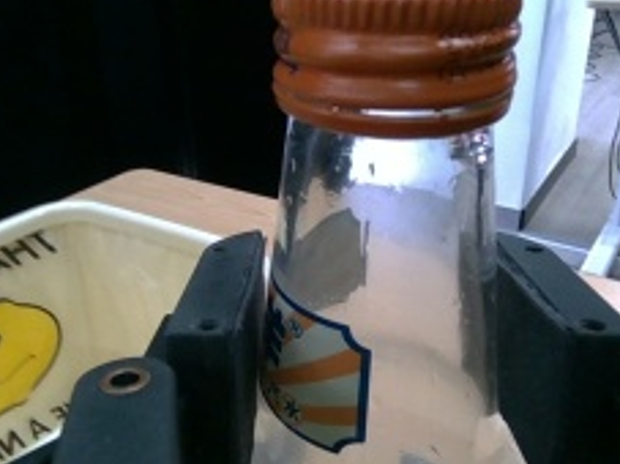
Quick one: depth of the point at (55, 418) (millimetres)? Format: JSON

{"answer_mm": 338}

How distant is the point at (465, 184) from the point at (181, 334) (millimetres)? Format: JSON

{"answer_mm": 42}

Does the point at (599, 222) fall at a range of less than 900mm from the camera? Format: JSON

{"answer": false}

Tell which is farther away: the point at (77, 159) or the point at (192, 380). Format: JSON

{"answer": "point at (77, 159)"}

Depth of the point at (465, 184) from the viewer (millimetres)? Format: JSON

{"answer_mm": 79}

